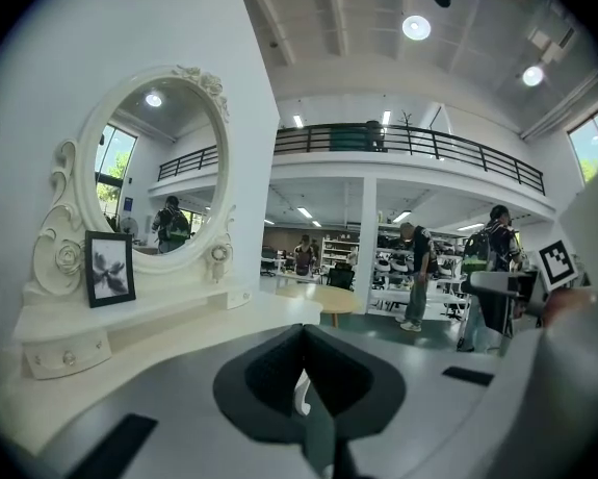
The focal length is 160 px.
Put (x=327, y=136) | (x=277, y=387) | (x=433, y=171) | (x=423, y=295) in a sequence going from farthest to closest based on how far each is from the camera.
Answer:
(x=327, y=136), (x=433, y=171), (x=423, y=295), (x=277, y=387)

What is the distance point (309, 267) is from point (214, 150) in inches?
115.14

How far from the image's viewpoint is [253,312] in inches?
21.16

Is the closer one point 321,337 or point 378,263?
point 321,337

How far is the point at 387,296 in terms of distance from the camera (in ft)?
9.891

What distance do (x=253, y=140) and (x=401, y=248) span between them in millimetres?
2876

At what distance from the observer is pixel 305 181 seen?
3.260 meters

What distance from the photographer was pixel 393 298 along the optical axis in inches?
117.07

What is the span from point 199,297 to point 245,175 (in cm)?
63.6

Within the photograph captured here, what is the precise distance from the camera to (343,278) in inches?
127.07

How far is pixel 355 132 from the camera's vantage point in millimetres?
3002

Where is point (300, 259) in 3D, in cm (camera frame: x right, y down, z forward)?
(2.1, 43.1, 328.2)

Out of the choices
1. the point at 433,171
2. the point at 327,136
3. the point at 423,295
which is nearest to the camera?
the point at 423,295

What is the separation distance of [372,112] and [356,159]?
2158 mm

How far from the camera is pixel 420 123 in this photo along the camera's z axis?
302.2 centimetres

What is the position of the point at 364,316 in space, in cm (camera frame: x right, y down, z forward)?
(124.1, 144.6, 263.7)

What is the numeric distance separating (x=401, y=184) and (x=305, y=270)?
2.634 meters

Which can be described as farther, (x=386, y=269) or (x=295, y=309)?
(x=386, y=269)

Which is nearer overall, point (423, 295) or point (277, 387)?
point (277, 387)

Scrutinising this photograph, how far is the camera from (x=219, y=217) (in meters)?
0.582

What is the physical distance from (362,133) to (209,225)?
3.762 metres

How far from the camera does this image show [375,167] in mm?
2625

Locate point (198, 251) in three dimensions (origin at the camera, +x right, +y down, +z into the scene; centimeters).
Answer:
(-34.8, 3.9, 48.6)
